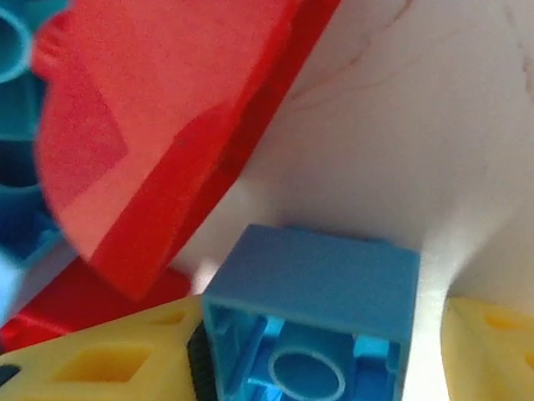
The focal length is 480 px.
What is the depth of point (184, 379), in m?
0.070
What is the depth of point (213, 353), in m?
0.076
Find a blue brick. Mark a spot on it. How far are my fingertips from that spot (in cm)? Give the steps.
Where the fingertips would meet: pixel (336, 319), depth ≈ 9.4 cm
Blue brick: pixel (309, 311), depth ≈ 7.1 cm
Ahead = object depth - fingertip depth = 7.1 - 9.4 = -2.3 cm
Right of the fingertips ≈ -0.4 cm
Down from the fingertips ≈ -0.9 cm
Distance = √(ahead² + right² + down²) = √((-2.3)² + (-0.4)² + (-0.9)²) = 2.5 cm
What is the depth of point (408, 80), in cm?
7.3
